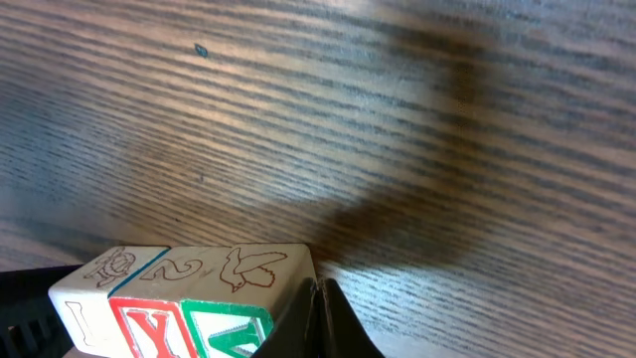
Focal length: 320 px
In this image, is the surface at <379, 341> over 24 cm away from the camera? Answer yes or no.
No
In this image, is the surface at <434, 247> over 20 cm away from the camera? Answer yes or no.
No
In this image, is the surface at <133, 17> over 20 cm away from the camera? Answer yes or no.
No
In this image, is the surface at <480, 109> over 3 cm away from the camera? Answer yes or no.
Yes
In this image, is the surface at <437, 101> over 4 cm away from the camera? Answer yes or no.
Yes
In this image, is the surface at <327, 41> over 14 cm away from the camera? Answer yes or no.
No
